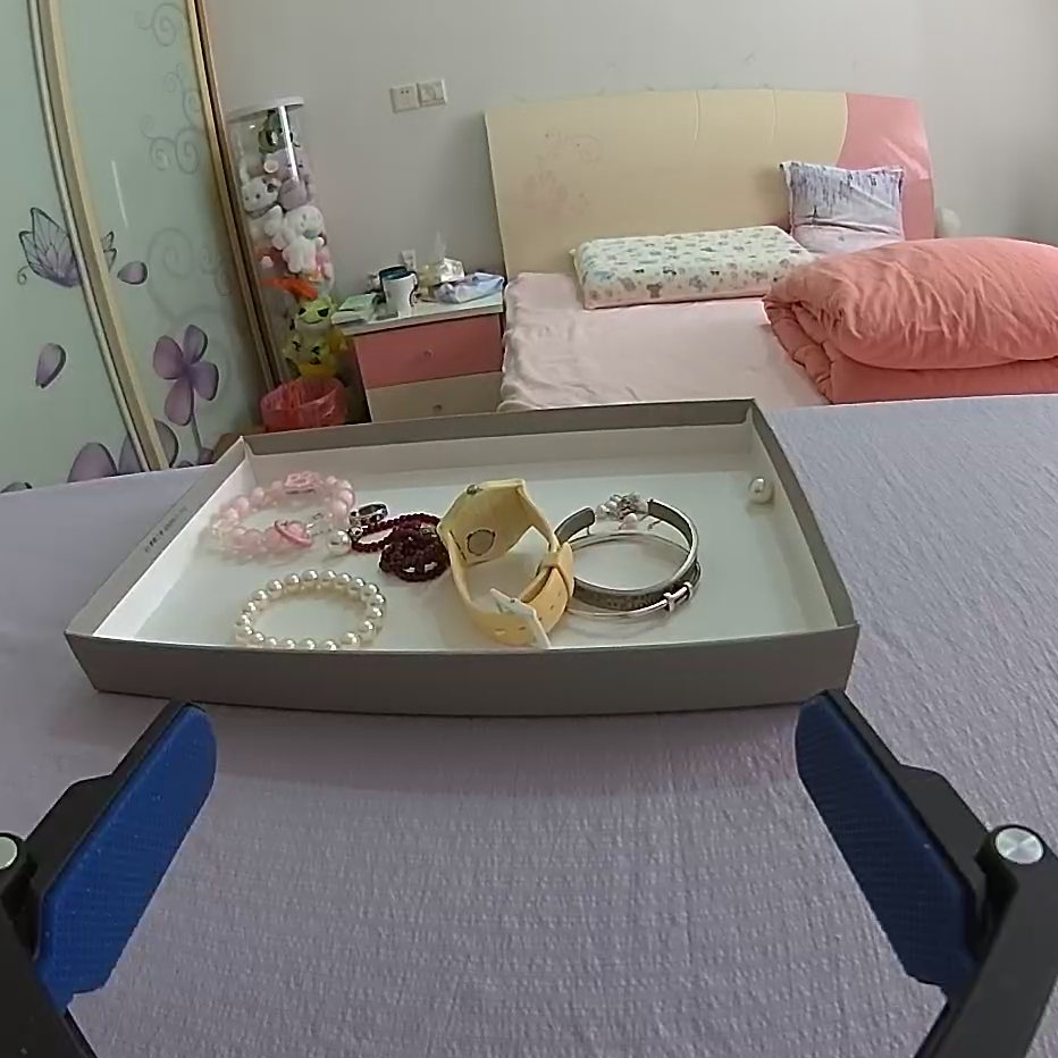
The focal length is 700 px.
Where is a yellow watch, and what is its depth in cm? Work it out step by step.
Location: (493, 513)
Edge pixels: (458, 591), (558, 540)
Size in the image = sqrt((558 - 458)^2 + (591 - 540)^2) = 112 px
Actual size: about 5.5 cm
Depth = focal length * actual size / size in the image = 700 * 5.5 / 112 = 34.4 cm
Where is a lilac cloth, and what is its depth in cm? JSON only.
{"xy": [523, 980], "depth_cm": 15.8}
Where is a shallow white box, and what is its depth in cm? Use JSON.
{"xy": [663, 662], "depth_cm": 22.2}
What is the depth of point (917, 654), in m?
0.238
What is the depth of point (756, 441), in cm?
37.4
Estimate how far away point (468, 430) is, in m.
0.420
